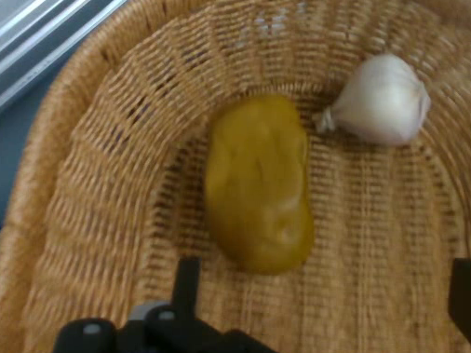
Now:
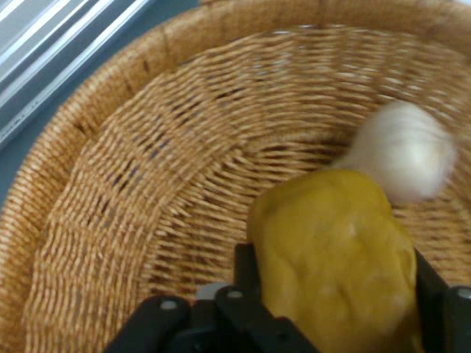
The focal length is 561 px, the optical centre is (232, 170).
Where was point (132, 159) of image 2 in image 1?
[145, 96]
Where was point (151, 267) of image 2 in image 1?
[156, 194]
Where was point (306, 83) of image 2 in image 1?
[302, 39]
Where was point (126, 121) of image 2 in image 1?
[143, 57]
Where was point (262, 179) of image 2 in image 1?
hidden
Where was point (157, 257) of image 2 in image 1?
[163, 185]
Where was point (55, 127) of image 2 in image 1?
[85, 50]
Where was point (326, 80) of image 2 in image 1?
[319, 38]
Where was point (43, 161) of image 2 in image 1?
[73, 79]
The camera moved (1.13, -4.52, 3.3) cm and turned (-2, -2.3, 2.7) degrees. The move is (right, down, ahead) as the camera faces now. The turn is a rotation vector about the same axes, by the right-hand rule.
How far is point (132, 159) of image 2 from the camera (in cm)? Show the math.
Same point in image 1: (145, 96)
Lens distortion: small
Corrected for the turn = (145, 96) rotated by (2, 2.3, -2.7) degrees = (164, 80)
Disparity in y = 80 - 159 = -79 px
Pixels from centre = 80 - 170 = -90 px
Depth = (focal length * move down - pixels from centre * move ahead) / disparity = (561 * (-4.52) - (-90) * 3.3) / (-79) = (-2535.72 - (-297)) / (-79) = -2238.72 / (-79) = 28.3 cm
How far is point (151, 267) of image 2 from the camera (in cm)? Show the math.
Same point in image 1: (156, 194)
Lens distortion: small
Corrected for the turn = (156, 194) rotated by (2, 2.3, -2.7) degrees = (180, 177)
Disparity in y = 177 - 267 = -90 px
Pixels from centre = 177 - 170 = 7 px
Depth = (focal length * move down - pixels from centre * move ahead) / disparity = (561 * (-4.52) - 7 * 3.3) / (-90) = (-2535.72 - 23.1) / (-90) = -2558.82 / (-90) = 28.4 cm
